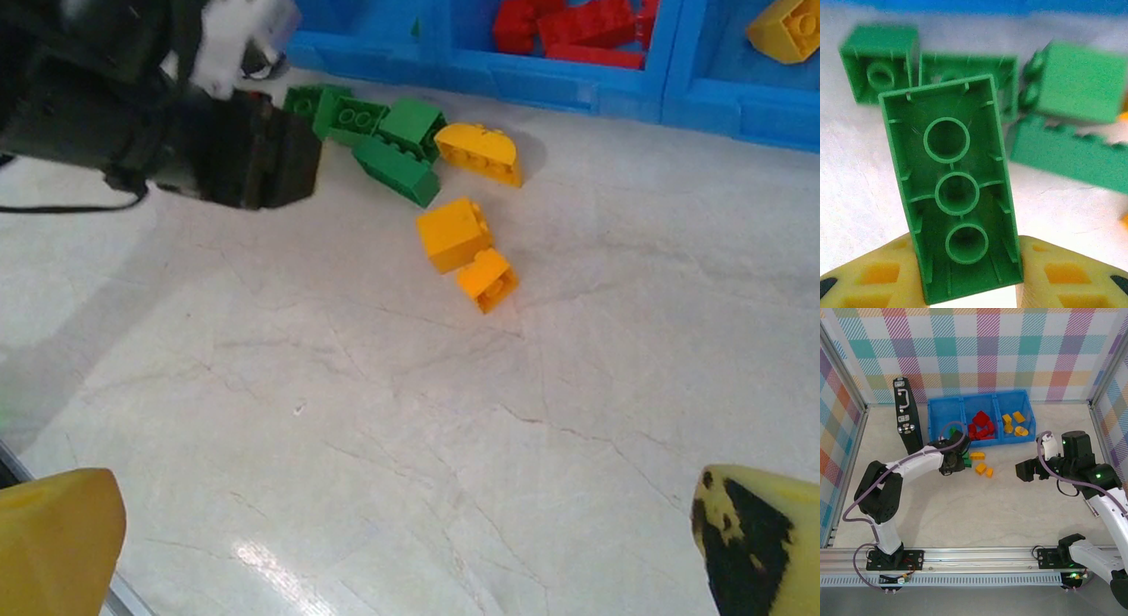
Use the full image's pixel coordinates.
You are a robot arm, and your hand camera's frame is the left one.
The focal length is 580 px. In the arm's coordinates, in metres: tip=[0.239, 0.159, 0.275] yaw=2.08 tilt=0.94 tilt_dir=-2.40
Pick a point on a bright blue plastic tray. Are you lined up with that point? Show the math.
Bright blue plastic tray: at (773, 124)
Spot straight below the gripper: (551, 534)
Gap right in the picture ≈ 0.153 m
Gap up in the picture ≈ 0.208 m
Picture right, in the arm's axes = (cos(yaw), sin(yaw)) = (cos(2.08), sin(2.08)) = (-0.487, 0.873)
Picture up, in the arm's axes = (-sin(yaw), cos(yaw)) = (-0.873, -0.487)
Move = gap right × picture right + gap up × picture up = 0.153 × (-0.487, 0.873) + 0.208 × (-0.873, -0.487) = (-0.256, 0.032) m
New position = tip + move = (0.239, 0.159) + (-0.256, 0.032) = (-0.017, 0.191) m
Distance to move = √((-0.256)² + 0.032²) = 0.258 m
Lined up (within 0.02 m)? 0.258 ≥ 0.02, so no
